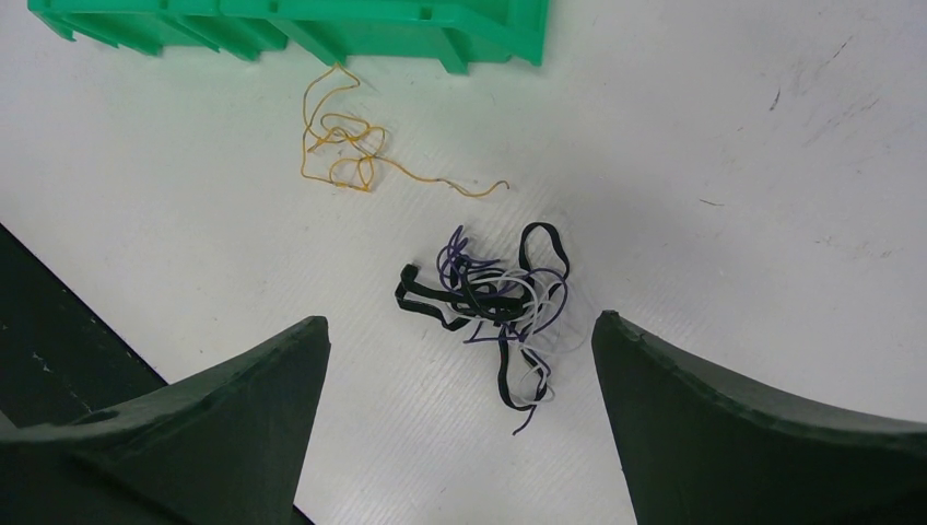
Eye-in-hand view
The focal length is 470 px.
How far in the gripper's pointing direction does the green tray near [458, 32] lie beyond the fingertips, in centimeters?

18.2

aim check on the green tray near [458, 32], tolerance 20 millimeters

Yes

